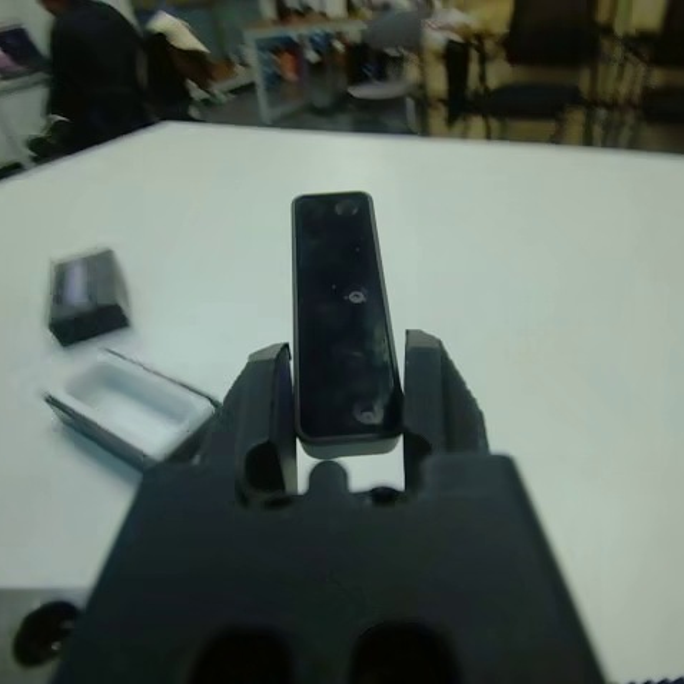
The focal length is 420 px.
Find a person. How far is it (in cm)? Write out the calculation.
Position in the image: (89, 62)
Opposite edges: (50, 77), (142, 69)
Span in the image = sqrt((142 - 50)^2 + (77 - 69)^2) = 92 px
Actual span: about 39.8 cm
Depth = focal length * actual span / span in the image = 420 * 39.8 / 92 = 181.7 cm
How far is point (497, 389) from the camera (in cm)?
24.4
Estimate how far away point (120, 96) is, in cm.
195.0
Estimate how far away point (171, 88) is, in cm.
209.1
